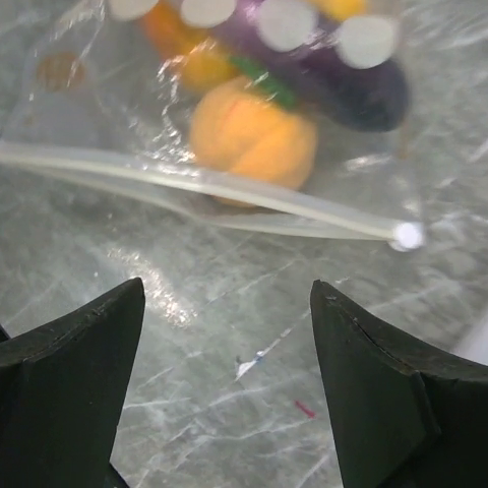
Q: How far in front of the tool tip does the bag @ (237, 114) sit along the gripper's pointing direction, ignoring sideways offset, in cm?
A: 10.5 cm
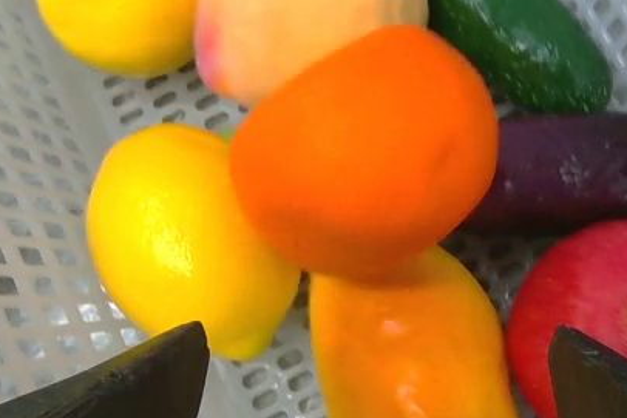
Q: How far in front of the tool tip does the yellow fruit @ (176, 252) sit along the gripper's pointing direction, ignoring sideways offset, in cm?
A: 3.8 cm
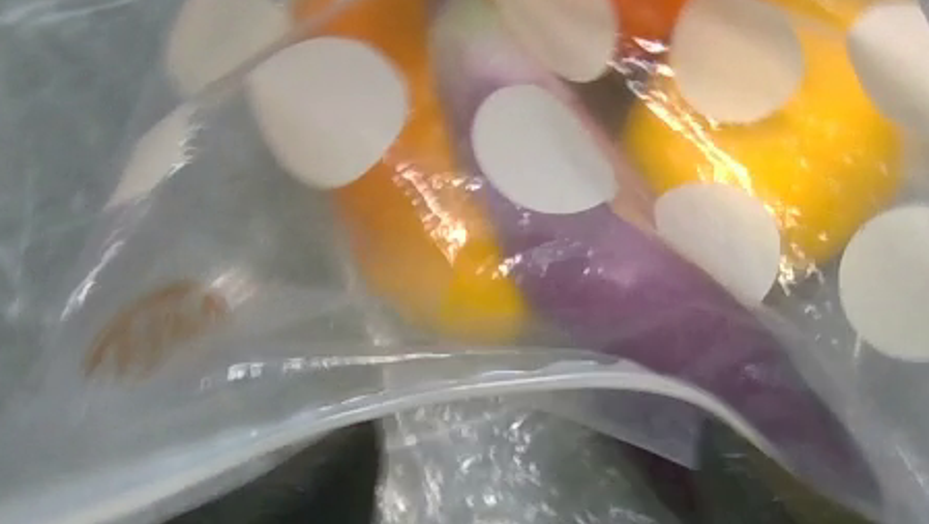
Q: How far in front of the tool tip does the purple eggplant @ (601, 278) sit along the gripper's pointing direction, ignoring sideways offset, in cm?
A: 2.9 cm
